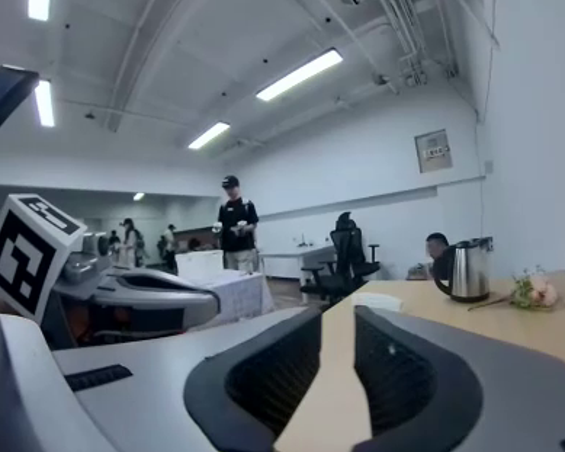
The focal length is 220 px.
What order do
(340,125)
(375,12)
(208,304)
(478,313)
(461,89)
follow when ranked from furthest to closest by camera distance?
(340,125) > (461,89) > (375,12) > (478,313) > (208,304)

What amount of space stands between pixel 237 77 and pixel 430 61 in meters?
2.776

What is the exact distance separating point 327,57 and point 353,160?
1.764m

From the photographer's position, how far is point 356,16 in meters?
1.644

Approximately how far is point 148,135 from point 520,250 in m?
6.327

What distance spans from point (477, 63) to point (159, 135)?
5.680 m

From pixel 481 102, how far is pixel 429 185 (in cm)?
125.6

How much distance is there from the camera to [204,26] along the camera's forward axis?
1.987m

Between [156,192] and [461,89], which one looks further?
[156,192]

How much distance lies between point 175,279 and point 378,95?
3715 mm

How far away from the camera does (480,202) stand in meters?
2.006

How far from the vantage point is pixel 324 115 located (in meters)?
3.602

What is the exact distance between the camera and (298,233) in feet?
14.208

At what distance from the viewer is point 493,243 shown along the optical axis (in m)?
1.930

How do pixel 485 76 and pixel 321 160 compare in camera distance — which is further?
pixel 321 160

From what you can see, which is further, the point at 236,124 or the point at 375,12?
the point at 236,124

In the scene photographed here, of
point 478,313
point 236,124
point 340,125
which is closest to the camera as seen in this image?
point 478,313

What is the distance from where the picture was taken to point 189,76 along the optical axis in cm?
285.2

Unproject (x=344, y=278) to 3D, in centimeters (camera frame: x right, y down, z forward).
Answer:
(63.8, 55.9, 221.3)

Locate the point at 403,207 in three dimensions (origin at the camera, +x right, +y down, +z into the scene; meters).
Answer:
(1.728, -0.253, 2.833)

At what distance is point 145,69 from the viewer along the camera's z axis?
2.434 m

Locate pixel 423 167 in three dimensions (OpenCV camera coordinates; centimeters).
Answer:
(189.9, -77.9, 250.6)

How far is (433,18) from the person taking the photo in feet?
4.445
